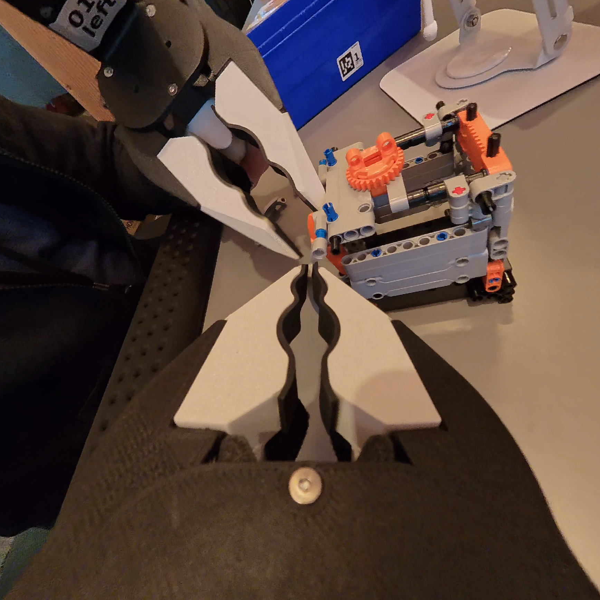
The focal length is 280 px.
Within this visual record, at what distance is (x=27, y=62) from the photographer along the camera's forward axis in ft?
9.883

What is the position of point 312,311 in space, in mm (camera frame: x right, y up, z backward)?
(11, -9, -239)

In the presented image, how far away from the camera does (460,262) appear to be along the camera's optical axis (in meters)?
0.146

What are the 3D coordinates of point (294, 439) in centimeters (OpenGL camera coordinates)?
(-0.3, -9.4, -19.0)

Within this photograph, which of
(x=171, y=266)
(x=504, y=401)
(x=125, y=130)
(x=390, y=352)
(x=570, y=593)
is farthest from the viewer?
(x=171, y=266)

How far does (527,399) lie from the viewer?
14.3cm

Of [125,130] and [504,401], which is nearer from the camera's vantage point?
[504,401]

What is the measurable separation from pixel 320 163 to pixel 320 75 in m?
0.322

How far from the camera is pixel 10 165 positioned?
0.848 ft

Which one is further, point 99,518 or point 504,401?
point 504,401

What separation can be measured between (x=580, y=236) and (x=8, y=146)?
0.528m

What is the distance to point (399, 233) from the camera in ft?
0.495

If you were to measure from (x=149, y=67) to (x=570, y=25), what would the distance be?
340 mm

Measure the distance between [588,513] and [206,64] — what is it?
0.936 feet

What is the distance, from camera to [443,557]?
42 millimetres

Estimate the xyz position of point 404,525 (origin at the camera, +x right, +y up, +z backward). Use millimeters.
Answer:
(17, -36, -45)

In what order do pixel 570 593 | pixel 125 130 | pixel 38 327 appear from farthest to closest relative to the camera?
pixel 38 327 → pixel 125 130 → pixel 570 593

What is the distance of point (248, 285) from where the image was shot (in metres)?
0.295

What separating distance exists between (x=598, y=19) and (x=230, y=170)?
392mm

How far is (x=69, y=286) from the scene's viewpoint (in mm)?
290

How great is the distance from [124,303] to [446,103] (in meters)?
0.428

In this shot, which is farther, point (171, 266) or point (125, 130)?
point (171, 266)

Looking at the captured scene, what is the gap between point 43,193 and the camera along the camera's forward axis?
29.0 centimetres
